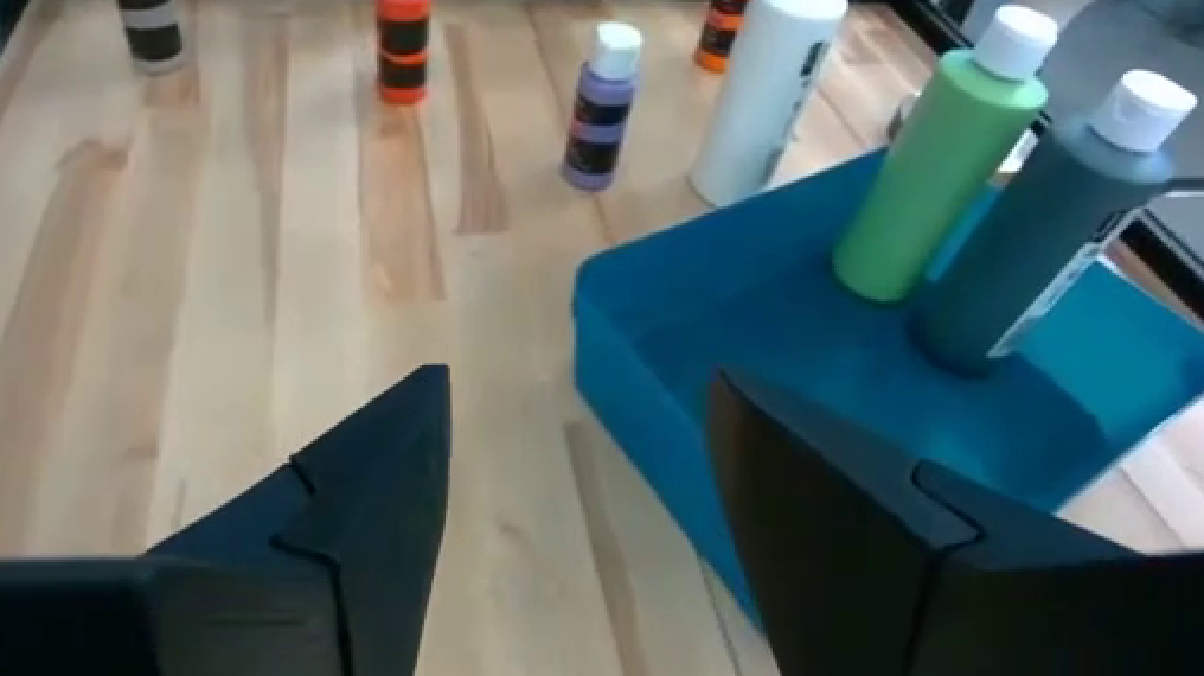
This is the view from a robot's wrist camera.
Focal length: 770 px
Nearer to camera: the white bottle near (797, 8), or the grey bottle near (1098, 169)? The grey bottle.
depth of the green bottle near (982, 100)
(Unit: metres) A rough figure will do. 0.34 m.
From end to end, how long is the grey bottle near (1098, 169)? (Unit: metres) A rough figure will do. 0.16 m.
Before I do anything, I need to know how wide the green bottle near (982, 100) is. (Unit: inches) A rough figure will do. 2 in.
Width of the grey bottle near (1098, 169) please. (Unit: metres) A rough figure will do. 0.05 m.
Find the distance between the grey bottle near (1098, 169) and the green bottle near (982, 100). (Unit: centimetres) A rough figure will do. 5 cm.
